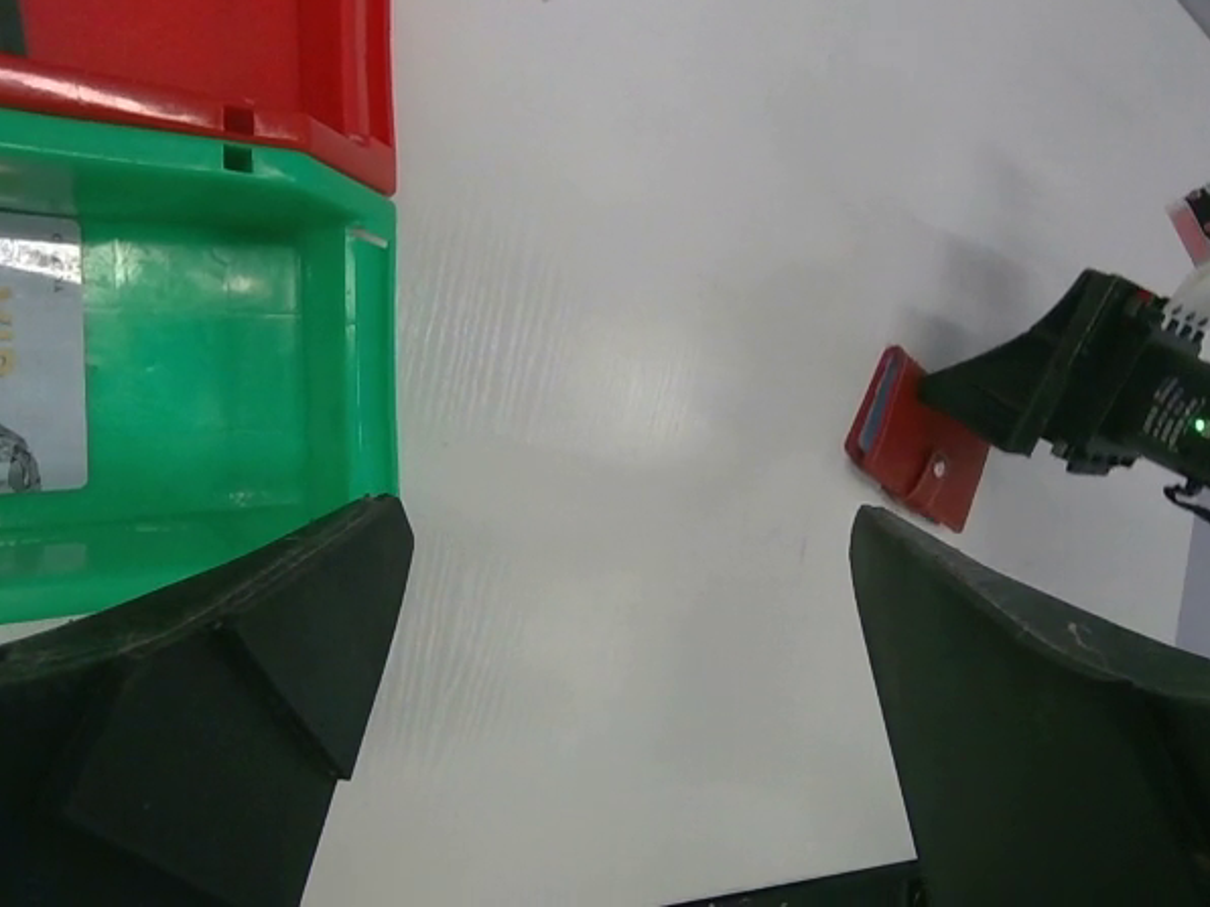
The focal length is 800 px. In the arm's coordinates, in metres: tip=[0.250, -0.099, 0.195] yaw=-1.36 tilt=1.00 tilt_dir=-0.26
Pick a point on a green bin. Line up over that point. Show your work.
Green bin: pixel (238, 262)
Where the gripper would land: (387, 456)
Offset right in the picture ≈ -0.041 m
Offset up in the picture ≈ 0.067 m
Picture right, in the arm's axes = (cos(yaw), sin(yaw)) = (cos(-1.36), sin(-1.36)) = (0.209, -0.978)
Picture up, in the arm's axes = (-sin(yaw), cos(yaw)) = (0.978, 0.209)
Move = offset right × picture right + offset up × picture up = -0.041 × (0.209, -0.978) + 0.067 × (0.978, 0.209) = (0.057, 0.054) m
Target = tip + move = (0.250, -0.099) + (0.057, 0.054) = (0.307, -0.045) m
Length of the move = √(0.057² + 0.054²) = 0.079 m
Lined up before the move (within 0.02 m)? 0.079 ≥ 0.02, so no
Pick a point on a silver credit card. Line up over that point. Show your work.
Silver credit card: pixel (39, 358)
Where the gripper would land: (387, 456)
Offset right in the picture ≈ -0.097 m
Offset up in the picture ≈ 0.032 m
Picture right, in the arm's axes = (cos(yaw), sin(yaw)) = (cos(-1.36), sin(-1.36)) = (0.209, -0.978)
Picture up, in the arm's axes = (-sin(yaw), cos(yaw)) = (0.978, 0.209)
Move = offset right × picture right + offset up × picture up = -0.097 × (0.209, -0.978) + 0.032 × (0.978, 0.209) = (0.011, 0.102) m
Target = tip + move = (0.250, -0.099) + (0.011, 0.102) = (0.261, 0.003) m
Length of the move = √(0.011² + 0.102²) = 0.103 m
Lined up before the move (within 0.02 m)? 0.103 ≥ 0.02, so no
